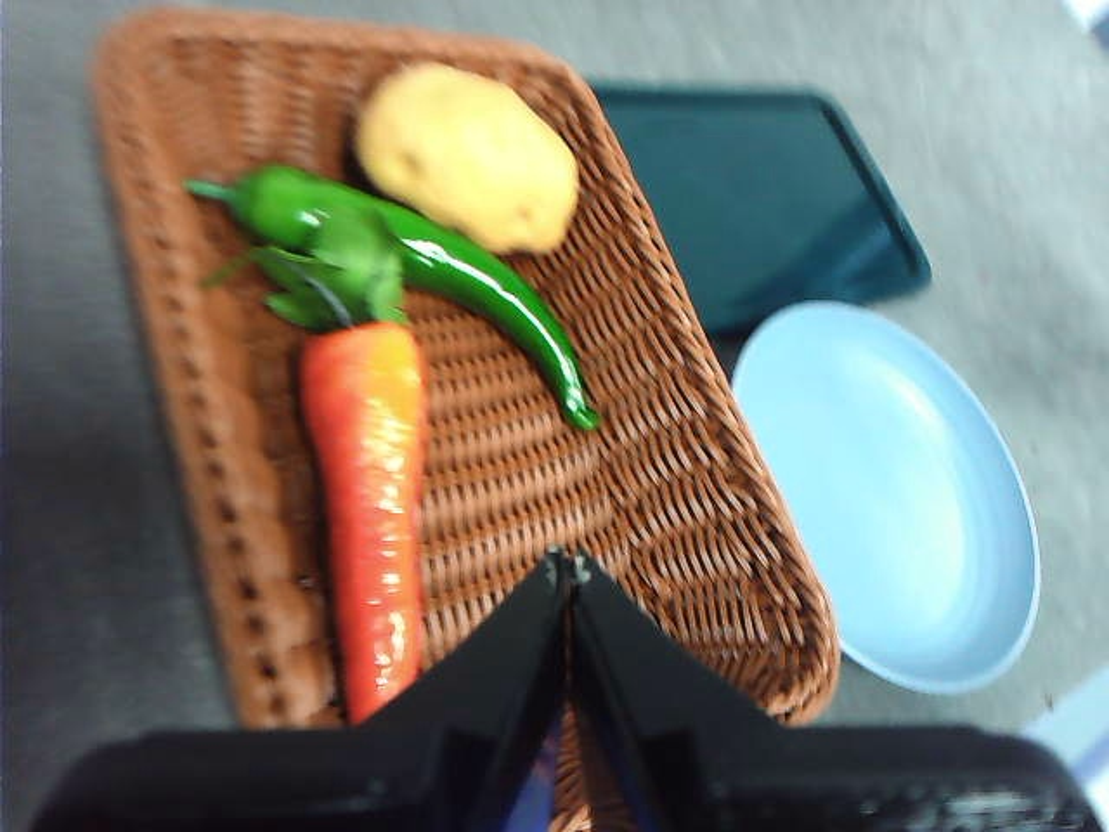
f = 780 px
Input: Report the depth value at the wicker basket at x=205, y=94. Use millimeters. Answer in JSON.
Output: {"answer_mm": 286}
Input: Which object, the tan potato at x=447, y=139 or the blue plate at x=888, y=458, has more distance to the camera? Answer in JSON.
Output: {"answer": "blue plate"}
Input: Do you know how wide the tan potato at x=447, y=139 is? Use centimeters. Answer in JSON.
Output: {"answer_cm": 5.9}
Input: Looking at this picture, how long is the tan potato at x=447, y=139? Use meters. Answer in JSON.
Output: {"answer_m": 0.089}
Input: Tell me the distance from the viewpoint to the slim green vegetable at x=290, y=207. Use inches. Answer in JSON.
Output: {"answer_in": 11.2}
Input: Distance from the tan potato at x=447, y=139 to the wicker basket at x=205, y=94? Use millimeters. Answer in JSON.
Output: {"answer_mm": 88}
